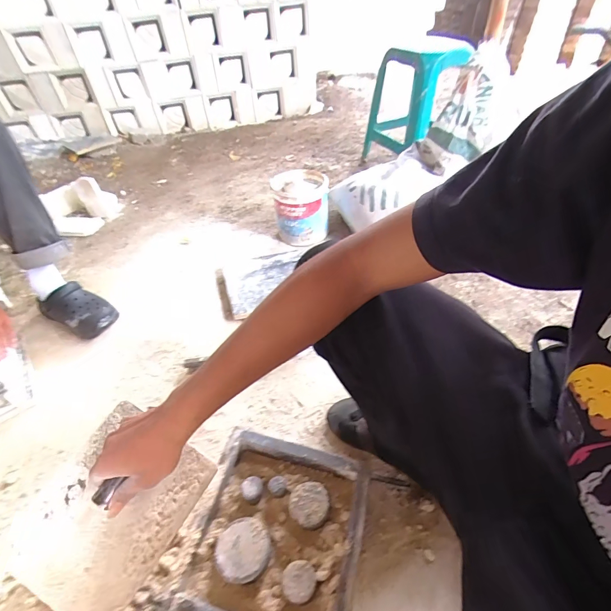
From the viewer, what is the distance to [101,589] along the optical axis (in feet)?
1.27

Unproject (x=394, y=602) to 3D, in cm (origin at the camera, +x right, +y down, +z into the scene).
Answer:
(13.5, 45.0, 52.7)

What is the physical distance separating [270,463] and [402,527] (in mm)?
254

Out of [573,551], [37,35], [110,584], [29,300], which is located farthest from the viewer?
[37,35]

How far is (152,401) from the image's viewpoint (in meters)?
0.78

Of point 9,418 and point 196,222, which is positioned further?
point 196,222

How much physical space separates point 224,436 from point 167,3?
1543 mm

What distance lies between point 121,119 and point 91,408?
5.274ft

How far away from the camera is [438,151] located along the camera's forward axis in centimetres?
103.2

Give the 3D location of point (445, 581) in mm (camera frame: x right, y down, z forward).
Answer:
(217, 430, 541)

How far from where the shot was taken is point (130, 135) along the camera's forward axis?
5.767 feet

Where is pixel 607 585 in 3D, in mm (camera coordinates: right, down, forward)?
(221, 205, 255)

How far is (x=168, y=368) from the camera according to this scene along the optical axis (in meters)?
0.83

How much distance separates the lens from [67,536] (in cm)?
40.9

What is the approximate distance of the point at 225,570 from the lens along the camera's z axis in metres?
0.46

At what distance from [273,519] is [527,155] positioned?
560 millimetres

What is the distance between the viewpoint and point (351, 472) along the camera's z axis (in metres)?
0.55

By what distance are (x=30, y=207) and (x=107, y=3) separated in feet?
3.87

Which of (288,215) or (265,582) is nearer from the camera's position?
(265,582)

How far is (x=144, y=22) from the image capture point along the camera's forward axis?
141.0 cm

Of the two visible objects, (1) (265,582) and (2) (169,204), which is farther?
(2) (169,204)

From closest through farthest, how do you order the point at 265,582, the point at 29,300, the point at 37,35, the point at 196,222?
the point at 265,582
the point at 29,300
the point at 196,222
the point at 37,35

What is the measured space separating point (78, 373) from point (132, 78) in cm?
149.3
